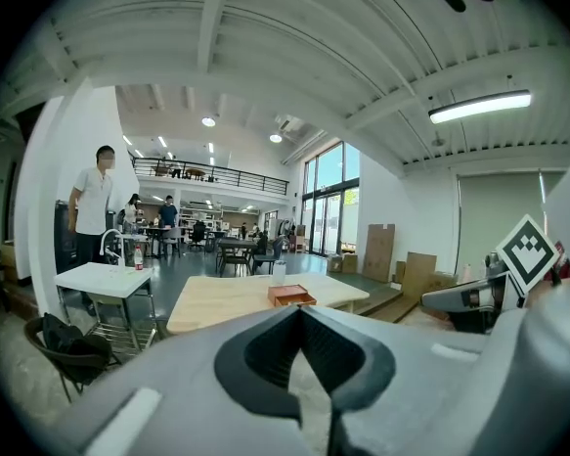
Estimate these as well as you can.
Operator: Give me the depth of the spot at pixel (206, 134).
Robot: 5.80m
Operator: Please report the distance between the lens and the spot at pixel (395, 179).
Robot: 2.77m
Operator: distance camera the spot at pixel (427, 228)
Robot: 2.14m
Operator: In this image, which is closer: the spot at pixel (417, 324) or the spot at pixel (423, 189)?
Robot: the spot at pixel (417, 324)
